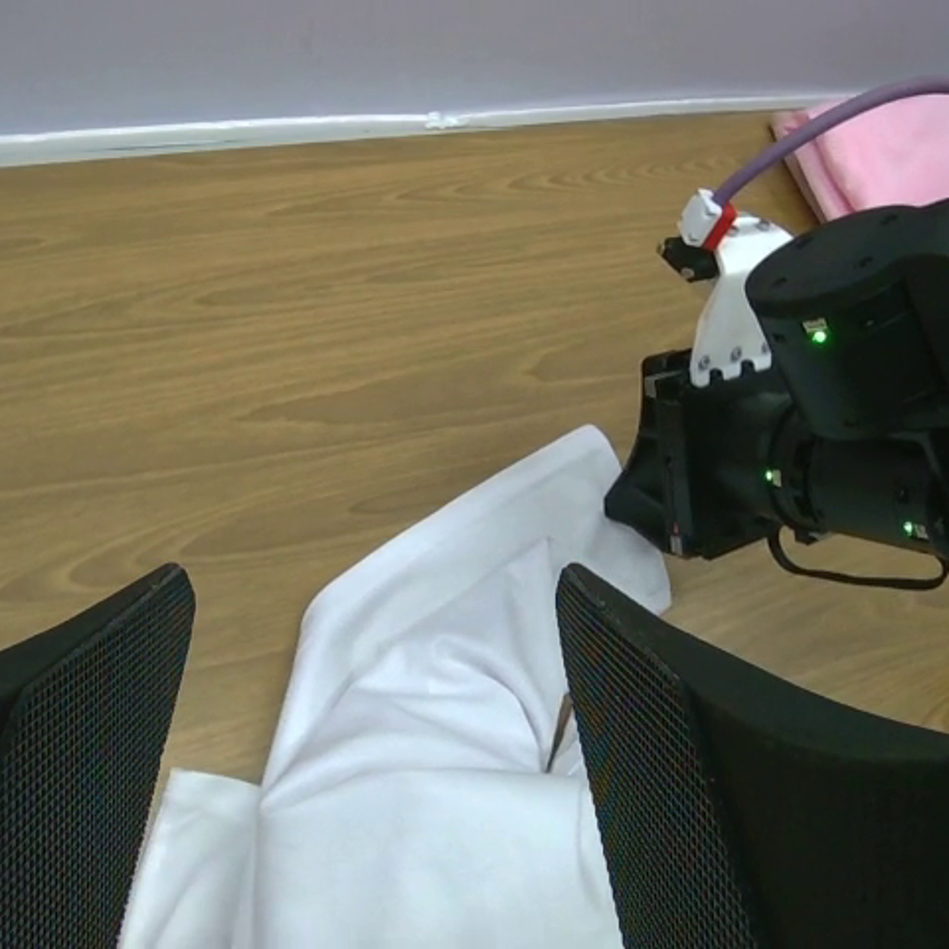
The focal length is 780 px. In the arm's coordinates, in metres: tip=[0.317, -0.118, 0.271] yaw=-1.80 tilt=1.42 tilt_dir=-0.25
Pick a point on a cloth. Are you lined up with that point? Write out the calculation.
Cloth: pixel (408, 819)
Spot straight below the gripper: (313, 779)
Error right in the picture ≈ 0.039 m
Error up in the picture ≈ -0.016 m
Picture right, in the arm's axes = (cos(yaw), sin(yaw)) = (cos(-1.80), sin(-1.80)) = (-0.227, -0.974)
Picture up, in the arm's axes = (-sin(yaw), cos(yaw)) = (0.974, -0.227)
Move = error right × picture right + error up × picture up = 0.039 × (-0.227, -0.974) + (-0.016) × (0.974, -0.227) = (-0.024, -0.034) m
New position = tip + move = (0.317, -0.118) + (-0.024, -0.034) = (0.293, -0.152) m
Distance to move = √((-0.024)² + (-0.034)²) = 0.042 m
Lined up (within 0.02 m)? 0.042 ≥ 0.02, so no
